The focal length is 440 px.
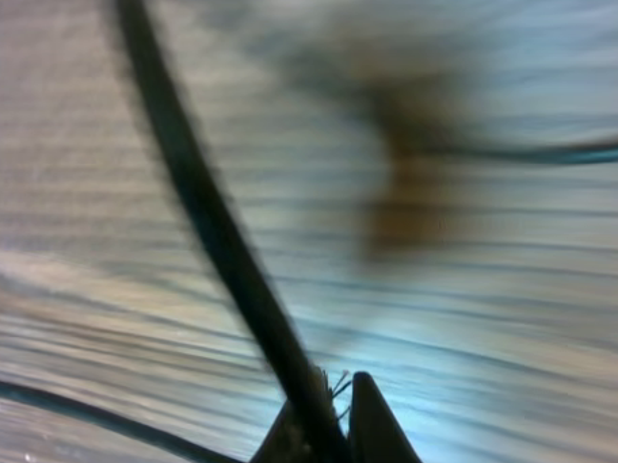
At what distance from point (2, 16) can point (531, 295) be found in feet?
0.52

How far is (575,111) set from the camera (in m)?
0.10

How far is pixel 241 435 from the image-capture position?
14.5 centimetres

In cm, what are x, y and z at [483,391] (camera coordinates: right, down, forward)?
(5.0, 4.6, 12.1)

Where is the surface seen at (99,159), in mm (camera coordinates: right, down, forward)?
(-58, -20, 129)

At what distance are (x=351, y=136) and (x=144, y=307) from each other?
83 mm

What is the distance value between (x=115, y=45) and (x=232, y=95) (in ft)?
0.11

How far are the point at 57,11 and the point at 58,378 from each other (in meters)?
0.12

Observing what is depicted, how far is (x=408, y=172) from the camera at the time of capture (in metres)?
0.11

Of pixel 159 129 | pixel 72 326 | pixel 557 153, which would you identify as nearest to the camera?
pixel 557 153

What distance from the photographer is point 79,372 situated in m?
0.15

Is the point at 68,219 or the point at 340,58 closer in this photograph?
the point at 340,58

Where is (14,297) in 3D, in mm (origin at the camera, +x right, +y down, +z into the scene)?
(-95, 21, 150)

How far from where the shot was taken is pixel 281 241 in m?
0.12

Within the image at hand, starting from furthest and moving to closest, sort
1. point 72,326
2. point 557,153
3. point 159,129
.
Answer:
point 72,326, point 159,129, point 557,153

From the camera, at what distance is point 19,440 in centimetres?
16.9

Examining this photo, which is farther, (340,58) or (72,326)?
(72,326)

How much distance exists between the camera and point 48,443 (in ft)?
0.55

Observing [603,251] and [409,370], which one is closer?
[603,251]

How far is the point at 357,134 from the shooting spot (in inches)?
4.33

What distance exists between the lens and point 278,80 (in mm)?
111

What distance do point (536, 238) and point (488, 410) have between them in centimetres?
5.3
